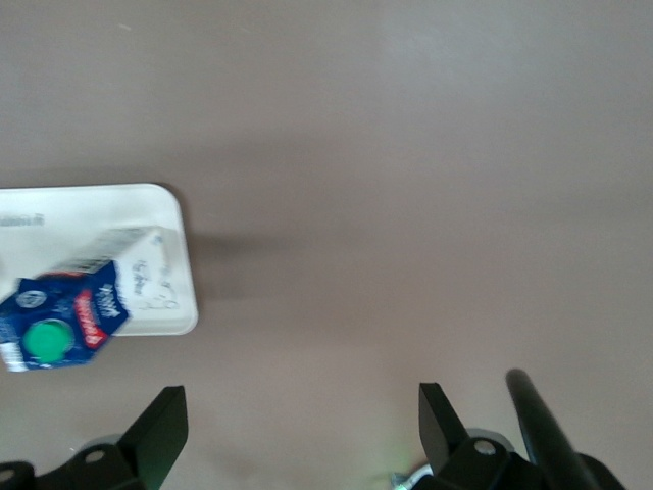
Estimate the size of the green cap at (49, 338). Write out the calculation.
Actual size ≈ 3.7 cm
Edge pixels: (35, 355), (64, 322)
Size in the image = sqrt((64 - 35)^2 + (355 - 322)^2) = 44 px
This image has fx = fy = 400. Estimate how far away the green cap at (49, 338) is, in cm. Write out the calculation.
Depth = focal length * actual size / size in the image = 400 * 3.7 / 44 = 33.6 cm
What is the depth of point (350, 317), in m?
0.567
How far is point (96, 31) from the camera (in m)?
0.444
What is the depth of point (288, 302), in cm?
56.0
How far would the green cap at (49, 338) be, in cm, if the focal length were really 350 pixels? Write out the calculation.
Depth = focal length * actual size / size in the image = 350 * 3.7 / 44 = 29.4 cm
